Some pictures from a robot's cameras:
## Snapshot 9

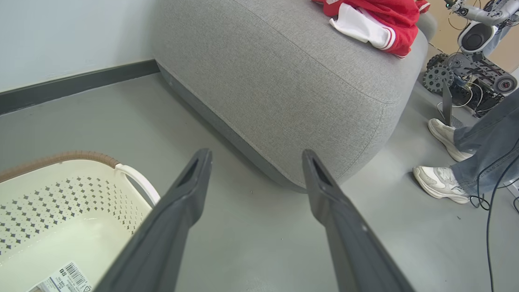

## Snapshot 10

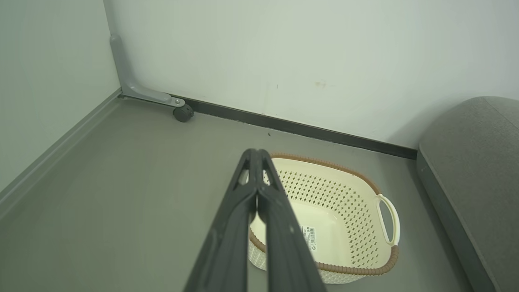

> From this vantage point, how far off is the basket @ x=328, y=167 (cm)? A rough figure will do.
54
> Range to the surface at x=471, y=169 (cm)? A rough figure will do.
54
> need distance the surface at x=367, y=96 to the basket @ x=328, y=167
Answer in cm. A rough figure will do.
31
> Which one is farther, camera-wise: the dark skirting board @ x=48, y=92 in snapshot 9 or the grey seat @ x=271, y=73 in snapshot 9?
dark skirting board
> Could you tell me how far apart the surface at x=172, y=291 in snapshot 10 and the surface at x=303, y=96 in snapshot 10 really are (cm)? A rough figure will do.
62
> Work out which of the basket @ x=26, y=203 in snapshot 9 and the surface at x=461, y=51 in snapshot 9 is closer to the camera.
basket @ x=26, y=203 in snapshot 9
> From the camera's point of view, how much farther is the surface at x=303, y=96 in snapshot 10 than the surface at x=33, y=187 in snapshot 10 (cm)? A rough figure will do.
23
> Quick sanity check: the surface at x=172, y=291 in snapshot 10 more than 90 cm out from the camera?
no
